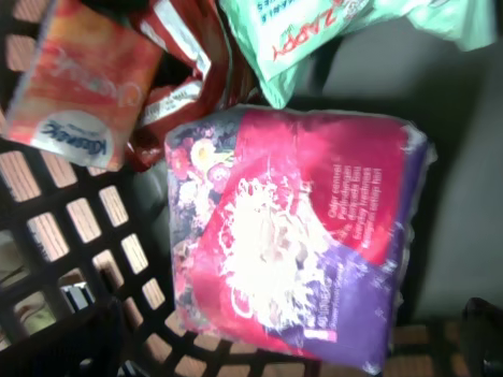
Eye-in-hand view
If this photo were printed on thin paper and viewed through the back against a light, would the teal packet at x=282, y=28 appear to the left or right of the orange packet at x=84, y=87?
A) right
B) left
B)
If the two vertical halves of the frame changed places, would the orange packet at x=84, y=87 be found to the left of the centre line?
A) no
B) yes
A)
Does a band rising from the image's bottom edge touch the teal packet at x=282, y=28 before it touches the pink-and-purple packet at x=296, y=183?
A) no
B) yes
A)
